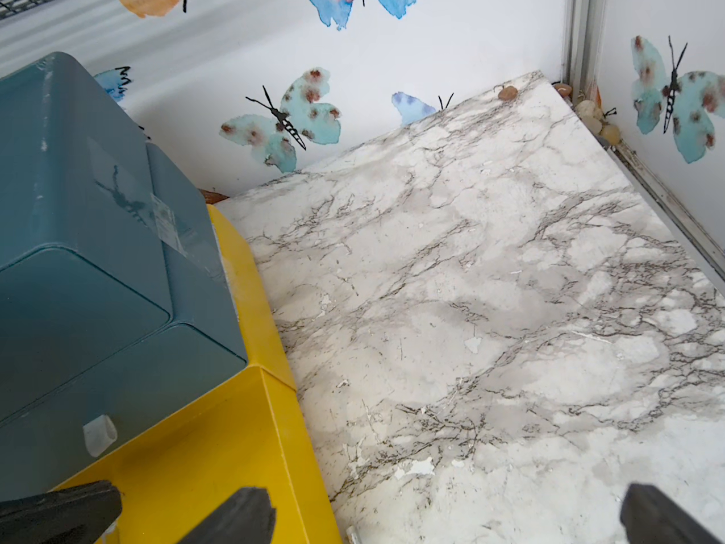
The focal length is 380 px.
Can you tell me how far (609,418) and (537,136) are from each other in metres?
0.31

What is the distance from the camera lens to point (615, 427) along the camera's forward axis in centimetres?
25.8

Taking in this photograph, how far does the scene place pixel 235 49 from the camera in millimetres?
457

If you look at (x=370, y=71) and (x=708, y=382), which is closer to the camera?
(x=708, y=382)

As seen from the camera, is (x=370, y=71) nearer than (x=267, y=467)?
No

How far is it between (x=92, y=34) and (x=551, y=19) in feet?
1.61

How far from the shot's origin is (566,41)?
1.527ft

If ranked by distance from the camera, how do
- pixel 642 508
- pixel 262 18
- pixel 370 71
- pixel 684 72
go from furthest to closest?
pixel 370 71 > pixel 262 18 > pixel 684 72 > pixel 642 508

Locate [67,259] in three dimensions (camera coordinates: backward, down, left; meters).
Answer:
(-0.208, -0.004, 0.133)

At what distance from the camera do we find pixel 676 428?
24.2 cm

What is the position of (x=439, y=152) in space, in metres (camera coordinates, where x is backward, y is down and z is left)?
(-0.477, -0.139, -0.100)

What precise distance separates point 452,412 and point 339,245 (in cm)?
22.3

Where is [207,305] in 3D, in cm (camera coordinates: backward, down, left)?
(-29.9, 2.4, 10.7)

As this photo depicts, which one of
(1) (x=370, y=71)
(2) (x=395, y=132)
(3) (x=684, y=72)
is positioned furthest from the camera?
(2) (x=395, y=132)

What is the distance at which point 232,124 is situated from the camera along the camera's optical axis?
51.8 centimetres

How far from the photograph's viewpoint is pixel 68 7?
1.373 feet

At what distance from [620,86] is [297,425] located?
504 mm

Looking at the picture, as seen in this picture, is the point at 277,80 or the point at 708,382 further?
the point at 277,80

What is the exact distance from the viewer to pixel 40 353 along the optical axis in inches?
9.36

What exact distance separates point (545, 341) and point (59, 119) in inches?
14.35

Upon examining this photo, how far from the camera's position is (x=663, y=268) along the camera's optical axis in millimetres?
303

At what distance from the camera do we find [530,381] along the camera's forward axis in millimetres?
299

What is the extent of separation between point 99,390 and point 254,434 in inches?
5.21
